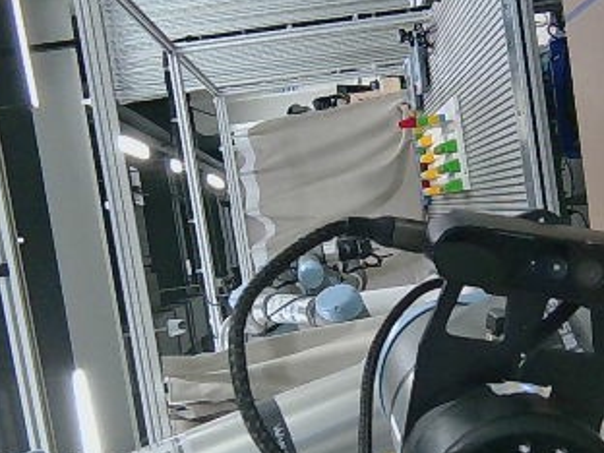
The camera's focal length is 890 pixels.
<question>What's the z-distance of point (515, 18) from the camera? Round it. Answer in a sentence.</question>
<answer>Relative to the camera, point (515, 18) sits at a depth of 204 centimeters.</answer>
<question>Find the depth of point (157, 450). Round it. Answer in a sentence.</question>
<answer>The range from the camera to point (157, 450) is 70 centimeters.</answer>
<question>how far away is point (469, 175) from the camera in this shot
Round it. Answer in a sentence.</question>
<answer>The z-distance from the camera to point (469, 175) is 287 centimeters.</answer>
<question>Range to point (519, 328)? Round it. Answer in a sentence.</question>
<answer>In this image, the depth of point (519, 328) is roughly 32 centimeters.</answer>
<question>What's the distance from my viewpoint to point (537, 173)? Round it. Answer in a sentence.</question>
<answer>The distance from the camera to point (537, 173) is 207 centimeters.</answer>
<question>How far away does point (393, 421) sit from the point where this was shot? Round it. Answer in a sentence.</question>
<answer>The range from the camera to point (393, 421) is 38 centimeters.</answer>
